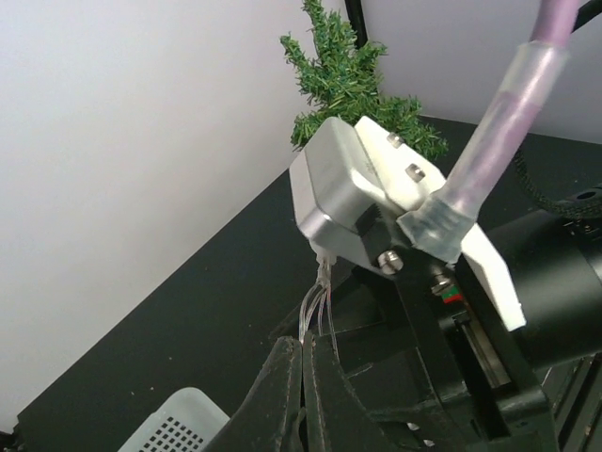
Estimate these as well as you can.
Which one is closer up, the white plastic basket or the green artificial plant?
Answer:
green artificial plant
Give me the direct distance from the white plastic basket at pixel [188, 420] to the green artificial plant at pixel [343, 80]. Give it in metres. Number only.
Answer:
0.500
